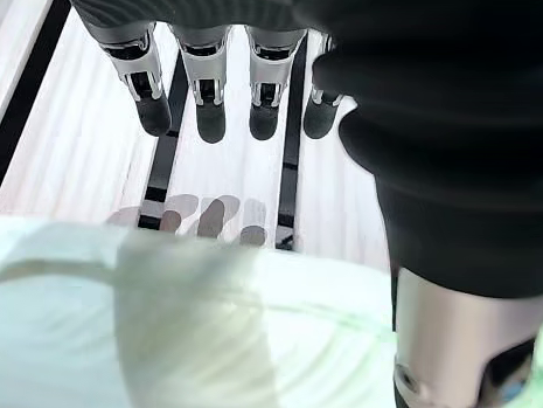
**Question:** I want to know how far the spot at pixel [164, 281] is from the camera. Use centimeters. Roughly is fine.
**Answer:** ~15 centimeters

**Question:** Next, the distance between the spot at pixel [206, 160] and the spot at pixel [271, 128]. Use centimeters. Roughly is fine.
**Answer:** ~7 centimeters

**Question:** Give the depth of the spot at pixel [215, 333] relative to the camera. Use centimeters. Roughly is fine.
**Answer:** ~15 centimeters

**Question:** Would you say the spot at pixel [507, 305] or the spot at pixel [141, 270] is farther from the camera?
**Answer:** the spot at pixel [141, 270]

**Question:** Report the depth difference of the spot at pixel [271, 128] with respect to the spot at pixel [218, 43]. Use centimeters. Roughly is fine.
**Answer:** ~3 centimeters

**Question:** Tell me the distance from the viewpoint to the spot at pixel [206, 160]. Use centimeters. Roughly is fine.
**Answer:** ~22 centimeters

